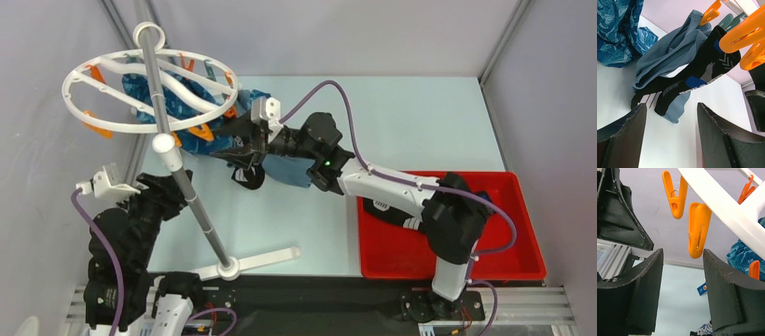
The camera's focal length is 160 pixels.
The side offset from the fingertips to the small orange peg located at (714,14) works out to 73 millimetres to the right.
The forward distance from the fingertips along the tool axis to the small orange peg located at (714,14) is 170 millimetres.
